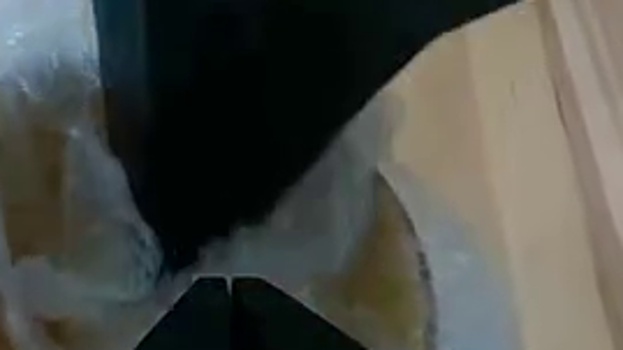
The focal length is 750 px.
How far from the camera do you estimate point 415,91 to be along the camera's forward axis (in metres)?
0.33

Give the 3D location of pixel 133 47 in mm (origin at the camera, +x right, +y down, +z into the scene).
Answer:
(-26, -19, 108)

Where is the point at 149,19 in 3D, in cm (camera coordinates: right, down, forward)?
(-2.4, -2.2, 10.6)

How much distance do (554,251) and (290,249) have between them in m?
0.19

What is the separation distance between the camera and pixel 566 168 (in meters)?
0.33

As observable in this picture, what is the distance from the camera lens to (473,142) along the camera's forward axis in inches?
12.57

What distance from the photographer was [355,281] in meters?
0.14

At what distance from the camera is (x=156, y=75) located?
11.2 cm

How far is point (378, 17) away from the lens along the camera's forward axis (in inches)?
4.87

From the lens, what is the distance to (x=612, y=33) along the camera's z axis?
397 mm

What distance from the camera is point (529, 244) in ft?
0.98

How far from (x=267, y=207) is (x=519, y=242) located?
182 millimetres

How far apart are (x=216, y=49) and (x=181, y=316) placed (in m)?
0.04

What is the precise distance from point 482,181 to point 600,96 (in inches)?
3.57

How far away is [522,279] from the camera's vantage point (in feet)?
0.94

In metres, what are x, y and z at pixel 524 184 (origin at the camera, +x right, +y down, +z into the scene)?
(0.081, 0.004, 0.315)
